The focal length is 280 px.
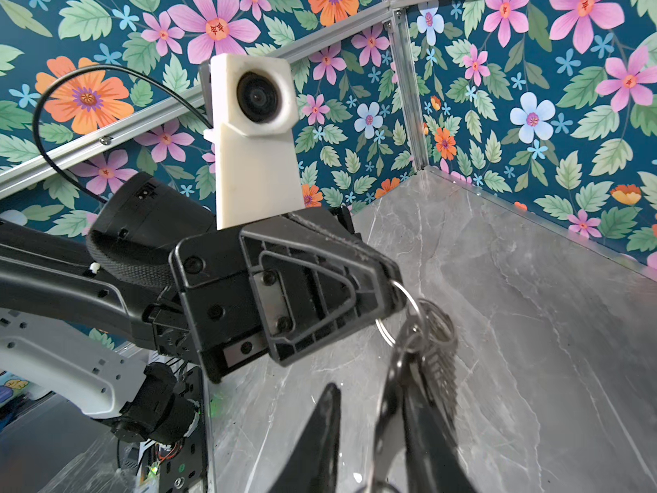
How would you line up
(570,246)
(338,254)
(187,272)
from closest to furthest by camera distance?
(338,254), (187,272), (570,246)

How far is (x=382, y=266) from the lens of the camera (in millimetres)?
87

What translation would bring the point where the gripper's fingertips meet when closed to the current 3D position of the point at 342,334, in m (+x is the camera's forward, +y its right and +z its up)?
(0.011, -0.007, 0.017)

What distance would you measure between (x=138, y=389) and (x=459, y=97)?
774mm

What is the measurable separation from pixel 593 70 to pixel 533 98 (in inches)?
3.99

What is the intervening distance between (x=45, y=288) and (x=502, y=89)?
67.1cm

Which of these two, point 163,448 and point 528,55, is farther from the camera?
point 163,448

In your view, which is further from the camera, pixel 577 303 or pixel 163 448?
pixel 163 448

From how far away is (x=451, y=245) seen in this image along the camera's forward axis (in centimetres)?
56.5

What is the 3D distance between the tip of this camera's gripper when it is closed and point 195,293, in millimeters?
86

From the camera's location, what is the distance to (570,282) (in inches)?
16.16

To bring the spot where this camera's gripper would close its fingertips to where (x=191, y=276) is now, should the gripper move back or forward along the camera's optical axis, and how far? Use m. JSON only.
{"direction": "forward", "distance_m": 0.035}

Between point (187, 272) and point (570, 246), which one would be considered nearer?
point (187, 272)

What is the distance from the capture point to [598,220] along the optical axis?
1.410 ft

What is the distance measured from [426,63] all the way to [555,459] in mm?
739

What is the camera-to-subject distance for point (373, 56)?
67.0 cm

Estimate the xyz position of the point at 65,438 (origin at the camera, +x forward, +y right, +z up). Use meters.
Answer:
(0.631, -0.499, -0.346)

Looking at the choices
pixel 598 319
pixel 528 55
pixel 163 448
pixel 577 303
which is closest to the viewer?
pixel 598 319

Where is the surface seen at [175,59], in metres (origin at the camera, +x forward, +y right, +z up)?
(0.554, -0.280, 0.327)

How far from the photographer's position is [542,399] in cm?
33.4

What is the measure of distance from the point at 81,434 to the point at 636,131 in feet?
3.51

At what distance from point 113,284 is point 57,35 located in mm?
507

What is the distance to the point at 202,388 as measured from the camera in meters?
0.58

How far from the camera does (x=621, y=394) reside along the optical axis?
11.77 inches

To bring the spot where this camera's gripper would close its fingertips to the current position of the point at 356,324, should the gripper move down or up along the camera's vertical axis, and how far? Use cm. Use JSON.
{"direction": "up", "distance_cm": 2.2}

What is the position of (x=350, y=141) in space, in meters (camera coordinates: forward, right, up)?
(0.758, 0.068, 0.273)

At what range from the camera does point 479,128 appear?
58.0 cm
